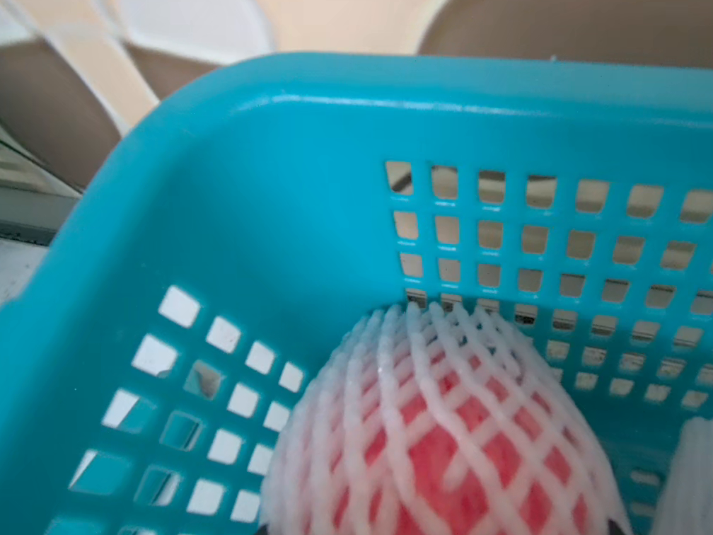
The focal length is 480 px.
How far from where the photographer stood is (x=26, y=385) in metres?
0.085

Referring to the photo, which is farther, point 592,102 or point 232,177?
point 232,177

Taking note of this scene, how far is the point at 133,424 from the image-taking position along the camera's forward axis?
0.106 metres

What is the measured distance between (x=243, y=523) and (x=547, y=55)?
0.469 ft

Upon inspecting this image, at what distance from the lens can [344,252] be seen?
0.126 meters

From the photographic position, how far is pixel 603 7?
0.108m

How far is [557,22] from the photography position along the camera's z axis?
115 mm

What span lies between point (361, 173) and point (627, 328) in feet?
0.247

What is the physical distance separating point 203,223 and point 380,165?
1.62 inches

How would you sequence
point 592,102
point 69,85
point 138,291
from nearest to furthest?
point 592,102, point 138,291, point 69,85

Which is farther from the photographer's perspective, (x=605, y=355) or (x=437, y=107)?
(x=605, y=355)

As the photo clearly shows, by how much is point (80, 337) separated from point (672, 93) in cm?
10.9

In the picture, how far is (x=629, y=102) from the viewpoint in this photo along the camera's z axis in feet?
0.244

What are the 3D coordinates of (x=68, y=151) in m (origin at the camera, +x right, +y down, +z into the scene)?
(-0.132, -0.051, 0.248)

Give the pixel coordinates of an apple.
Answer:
[443, 477]

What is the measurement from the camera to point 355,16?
13.5 centimetres

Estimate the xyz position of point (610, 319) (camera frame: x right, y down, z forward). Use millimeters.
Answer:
(67, 13, 115)

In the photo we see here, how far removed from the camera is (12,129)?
249 mm
